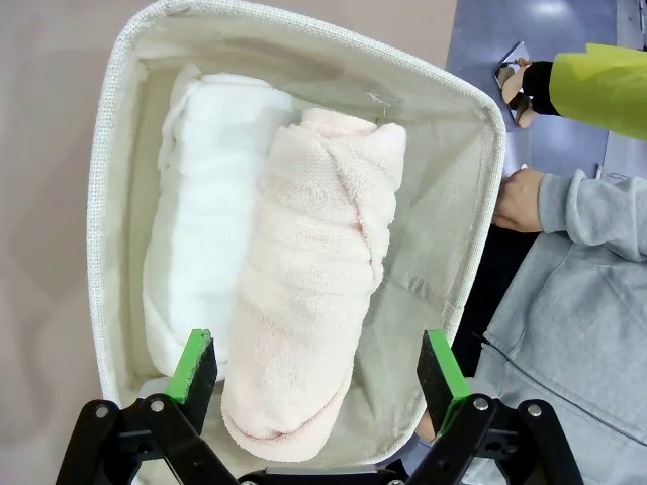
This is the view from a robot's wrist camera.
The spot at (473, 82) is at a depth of 1.42 metres.
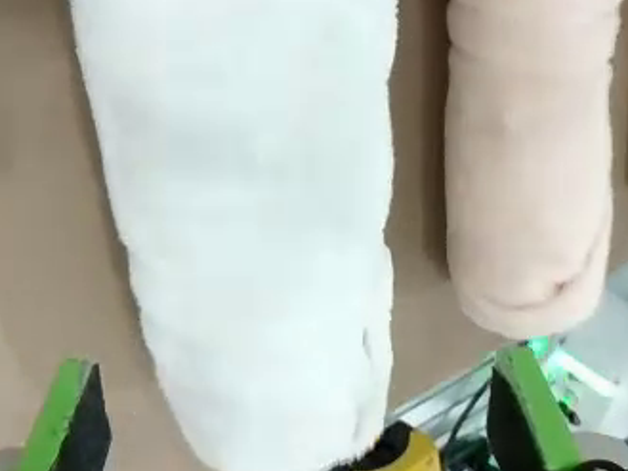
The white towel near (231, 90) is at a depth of 0.16 metres.
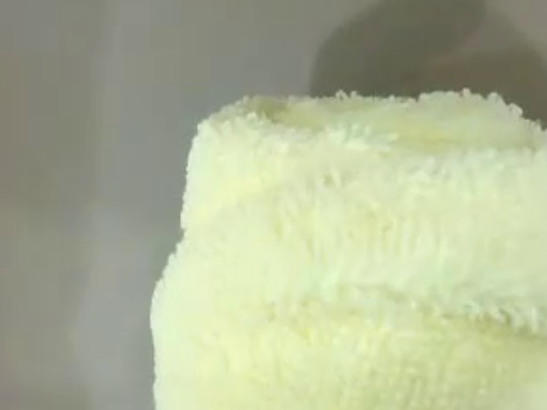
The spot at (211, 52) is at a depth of 0.16 metres.
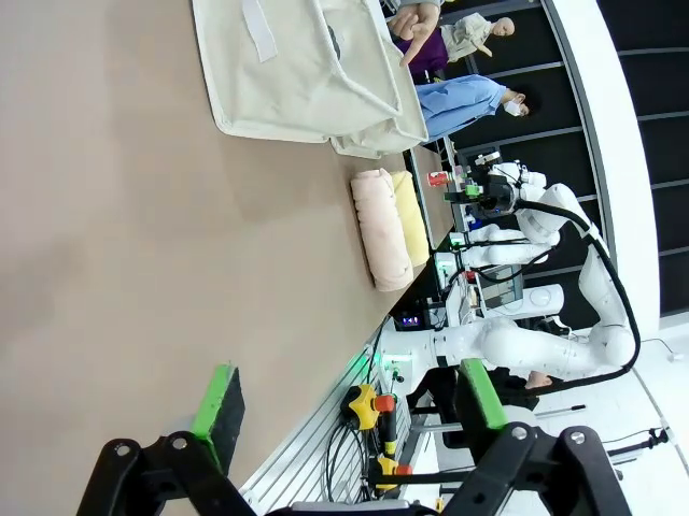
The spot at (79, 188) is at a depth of 0.21 metres.
